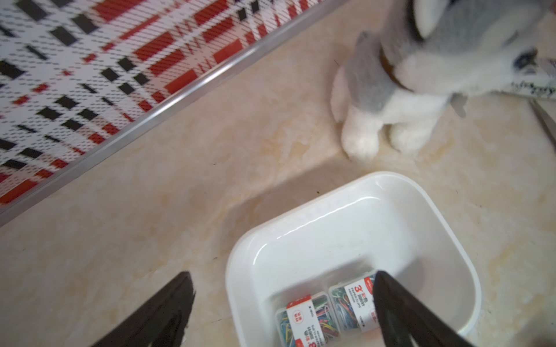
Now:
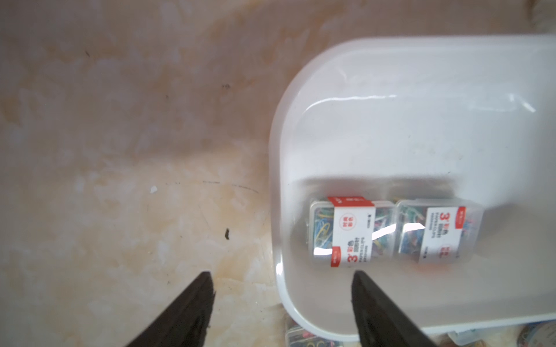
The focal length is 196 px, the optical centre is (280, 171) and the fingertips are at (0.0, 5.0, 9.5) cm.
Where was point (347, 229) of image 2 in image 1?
[299, 323]
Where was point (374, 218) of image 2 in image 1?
[314, 307]
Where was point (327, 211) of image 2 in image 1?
[285, 314]
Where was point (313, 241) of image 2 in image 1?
[284, 341]
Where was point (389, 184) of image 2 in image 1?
[325, 277]
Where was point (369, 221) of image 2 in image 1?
[311, 311]
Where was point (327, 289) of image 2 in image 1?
out of view
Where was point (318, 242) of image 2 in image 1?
[289, 340]
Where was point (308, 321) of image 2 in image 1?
out of view
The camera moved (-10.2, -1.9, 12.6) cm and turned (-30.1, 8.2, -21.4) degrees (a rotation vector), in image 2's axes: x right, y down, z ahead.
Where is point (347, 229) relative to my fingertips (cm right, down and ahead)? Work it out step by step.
Same point in image 1: (299, 323)
Lens distortion: small
With the camera's turn undone = (299, 323) rotated by (30.1, -8.2, 21.4) degrees = (241, 193)
Parallax in x = 241 - 347 = -106 px
Pixels from centre = 241 - 280 = -39 px
Depth = (focal length * move right - pixels from centre * move ahead) / parallax = (196 * (-10.2) - (-39) * 12.6) / (-106) = (-1999.2 - (-491.4)) / (-106) = -1507.8 / (-106) = 14.2 cm
Right of the camera: about 4.8 cm
Down from the camera: about 4.0 cm
From the fingertips = (right, down, depth) - fingertips = (4.8, 4.0, 14.2) - (0.0, 5.0, 9.5) = (4.8, -1.0, 4.7) cm
Would closing now pinch that exact spot? no
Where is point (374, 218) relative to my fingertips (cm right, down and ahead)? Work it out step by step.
Same point in image 1: (314, 307)
Lens distortion: small
With the camera's turn undone = (314, 307) rotated by (30.1, -8.2, 21.4) degrees = (257, 186)
Parallax in x = 257 - 374 = -117 px
Pixels from centre = 257 - 280 = -23 px
Depth = (focal length * move right - pixels from centre * move ahead) / parallax = (196 * (-10.2) - (-23) * 12.6) / (-117) = (-1999.2 - (-289.8)) / (-117) = -1709.4 / (-117) = 14.6 cm
Right of the camera: about 7.0 cm
Down from the camera: about 3.3 cm
From the fingertips = (right, down, depth) - fingertips = (7.0, 3.3, 14.6) - (0.0, 5.0, 9.5) = (7.0, -1.7, 5.1) cm
Would closing now pinch that exact spot? no
